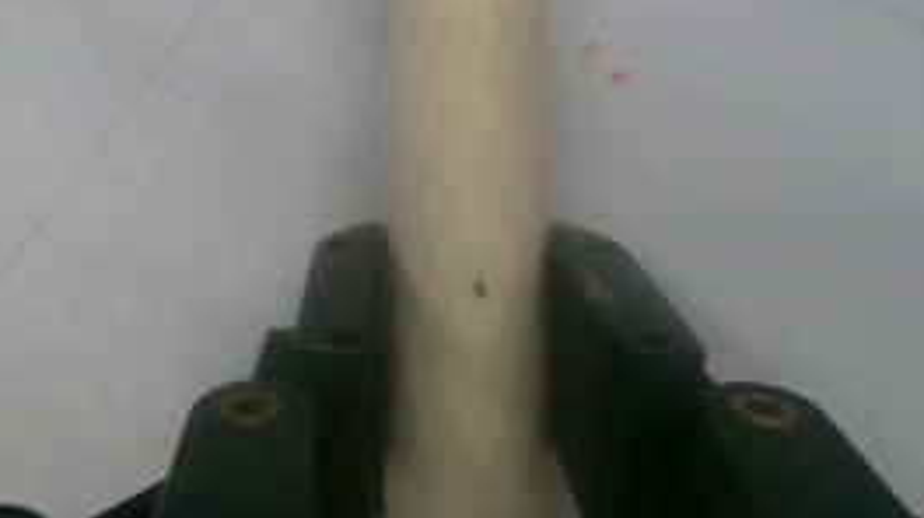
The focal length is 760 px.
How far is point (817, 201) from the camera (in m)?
0.12
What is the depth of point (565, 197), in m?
0.12
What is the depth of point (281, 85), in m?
0.13
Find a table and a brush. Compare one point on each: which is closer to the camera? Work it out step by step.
Table: at (890, 113), depth ≈ 12.6 cm
Brush: at (460, 201), depth ≈ 9.0 cm
Comparison: 9.0 < 12.6
Closer: brush
